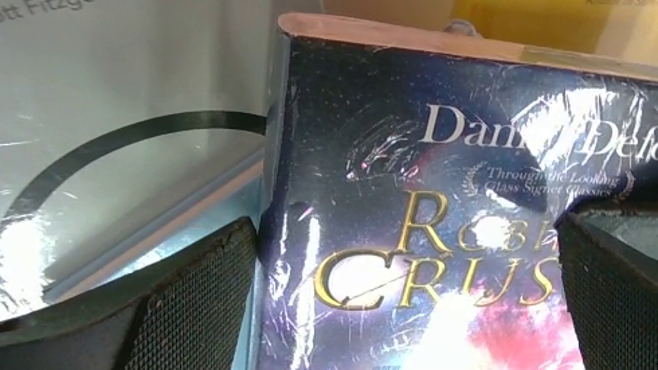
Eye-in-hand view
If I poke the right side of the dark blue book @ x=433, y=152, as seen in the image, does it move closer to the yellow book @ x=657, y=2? No.
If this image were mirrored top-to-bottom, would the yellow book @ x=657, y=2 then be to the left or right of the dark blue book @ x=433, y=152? Right.
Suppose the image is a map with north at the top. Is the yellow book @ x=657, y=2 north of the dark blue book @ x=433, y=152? Yes.
